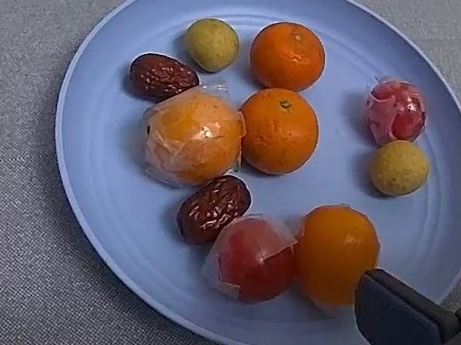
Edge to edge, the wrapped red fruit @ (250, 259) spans 34 millimeters.
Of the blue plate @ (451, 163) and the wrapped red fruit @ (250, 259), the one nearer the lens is the wrapped red fruit.
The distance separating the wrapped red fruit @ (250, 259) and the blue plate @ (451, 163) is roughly 126 millimeters.
